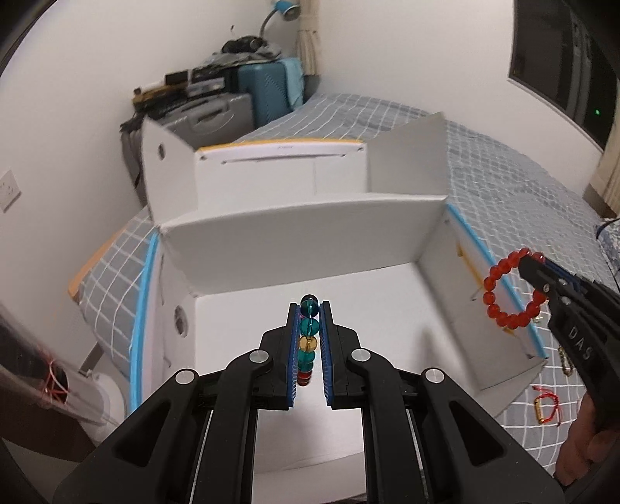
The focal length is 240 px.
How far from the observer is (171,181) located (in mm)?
254

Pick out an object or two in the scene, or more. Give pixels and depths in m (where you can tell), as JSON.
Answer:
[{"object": "open white box", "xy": [294, 248], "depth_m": 0.266}, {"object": "multicolored bead bracelet", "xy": [309, 329]}]

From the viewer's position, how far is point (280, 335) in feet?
0.298

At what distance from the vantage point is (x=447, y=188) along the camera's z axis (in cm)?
25.9

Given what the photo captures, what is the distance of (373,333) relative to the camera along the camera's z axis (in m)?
0.269

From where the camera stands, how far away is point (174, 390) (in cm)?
5.3

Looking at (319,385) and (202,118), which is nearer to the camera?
(319,385)

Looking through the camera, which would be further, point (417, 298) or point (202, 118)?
point (202, 118)

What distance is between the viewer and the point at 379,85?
3.086ft

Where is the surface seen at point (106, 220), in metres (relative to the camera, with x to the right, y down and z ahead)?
(-0.713, -0.123, 0.610)

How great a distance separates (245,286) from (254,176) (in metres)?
0.226

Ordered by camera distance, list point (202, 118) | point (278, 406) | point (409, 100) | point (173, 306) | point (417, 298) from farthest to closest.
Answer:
1. point (409, 100)
2. point (202, 118)
3. point (417, 298)
4. point (173, 306)
5. point (278, 406)

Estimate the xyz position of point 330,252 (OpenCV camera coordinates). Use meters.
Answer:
(0.027, -0.002, 0.286)

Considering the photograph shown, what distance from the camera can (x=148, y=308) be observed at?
0.152 meters

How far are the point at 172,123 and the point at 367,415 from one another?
0.718m

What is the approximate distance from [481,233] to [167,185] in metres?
0.577

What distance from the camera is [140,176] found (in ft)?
1.980

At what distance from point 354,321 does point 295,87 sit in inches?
42.36
